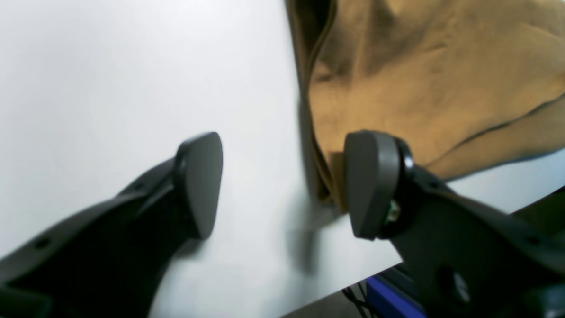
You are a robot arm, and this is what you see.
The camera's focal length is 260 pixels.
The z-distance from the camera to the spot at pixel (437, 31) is 15.0 cm.
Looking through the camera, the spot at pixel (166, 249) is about 8.4 cm away.
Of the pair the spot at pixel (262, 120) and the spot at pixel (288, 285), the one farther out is the spot at pixel (288, 285).
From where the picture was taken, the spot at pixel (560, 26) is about 20.9 cm away.
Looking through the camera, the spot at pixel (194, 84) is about 11.0 cm away.
